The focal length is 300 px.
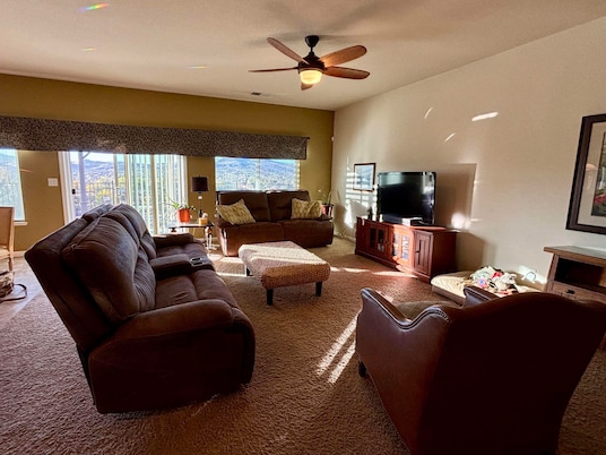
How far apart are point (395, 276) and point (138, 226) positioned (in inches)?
119

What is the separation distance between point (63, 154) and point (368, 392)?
507cm

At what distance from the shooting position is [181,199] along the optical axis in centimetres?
521

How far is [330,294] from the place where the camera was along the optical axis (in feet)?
10.6

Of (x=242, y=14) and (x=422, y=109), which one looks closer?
(x=242, y=14)

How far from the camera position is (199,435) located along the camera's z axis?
150 centimetres

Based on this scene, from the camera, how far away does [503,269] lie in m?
3.41

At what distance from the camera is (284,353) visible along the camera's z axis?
2191mm

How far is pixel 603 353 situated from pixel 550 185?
1450 mm

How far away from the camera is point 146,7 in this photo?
2.23m

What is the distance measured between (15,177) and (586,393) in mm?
6451

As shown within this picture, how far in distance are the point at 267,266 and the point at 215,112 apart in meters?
3.50

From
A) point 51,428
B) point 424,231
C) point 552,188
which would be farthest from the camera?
point 424,231

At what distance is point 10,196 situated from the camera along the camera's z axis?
4.04 m

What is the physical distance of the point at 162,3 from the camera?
2188 millimetres

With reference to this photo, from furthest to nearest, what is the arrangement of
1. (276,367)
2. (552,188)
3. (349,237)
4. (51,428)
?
1. (349,237)
2. (552,188)
3. (276,367)
4. (51,428)

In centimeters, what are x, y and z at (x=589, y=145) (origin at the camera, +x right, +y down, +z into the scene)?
(239, -70, 266)

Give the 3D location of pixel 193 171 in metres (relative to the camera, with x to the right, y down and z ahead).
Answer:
(-1.95, -1.00, 5.15)

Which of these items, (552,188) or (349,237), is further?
(349,237)

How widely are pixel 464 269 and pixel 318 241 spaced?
2.21 metres

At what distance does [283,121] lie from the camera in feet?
18.9

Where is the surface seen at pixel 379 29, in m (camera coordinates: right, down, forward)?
(0.68, -1.79, 2.70)

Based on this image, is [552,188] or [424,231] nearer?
[552,188]
